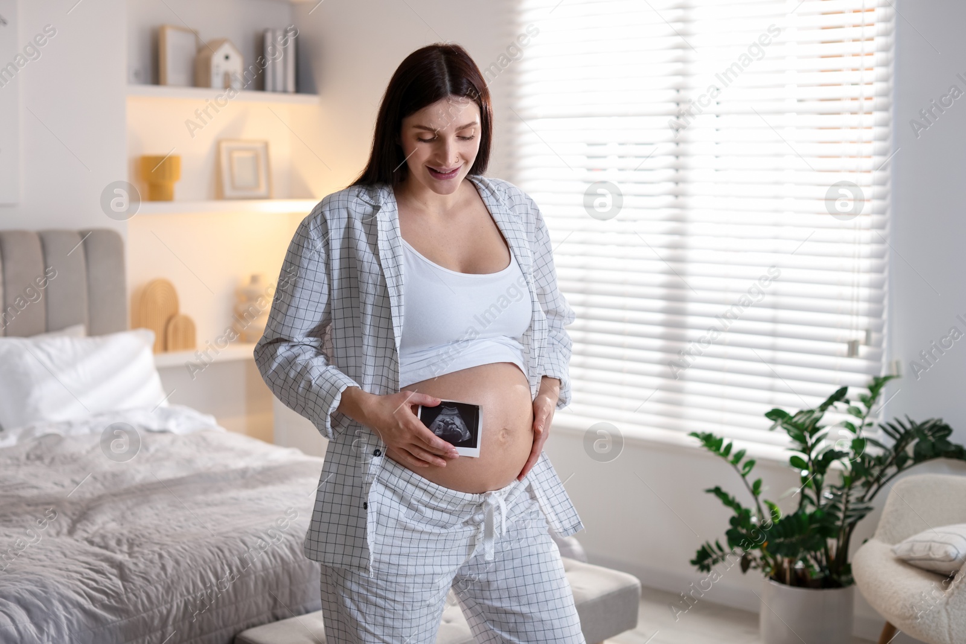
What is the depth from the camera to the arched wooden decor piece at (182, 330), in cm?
409.4
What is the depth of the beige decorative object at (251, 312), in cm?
436.7
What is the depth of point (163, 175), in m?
3.971
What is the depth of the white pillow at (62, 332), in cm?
345.5
